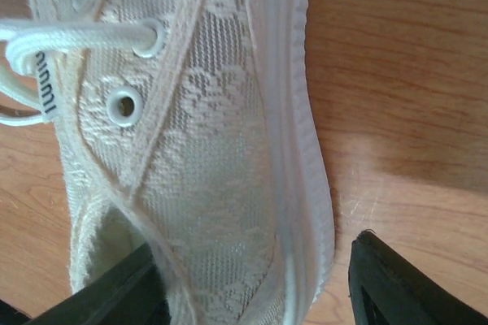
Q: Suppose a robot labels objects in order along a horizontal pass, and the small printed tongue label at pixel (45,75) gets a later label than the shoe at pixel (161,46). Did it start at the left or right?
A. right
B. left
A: A. right
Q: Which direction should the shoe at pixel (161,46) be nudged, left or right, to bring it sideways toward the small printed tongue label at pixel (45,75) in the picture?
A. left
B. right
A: A. left
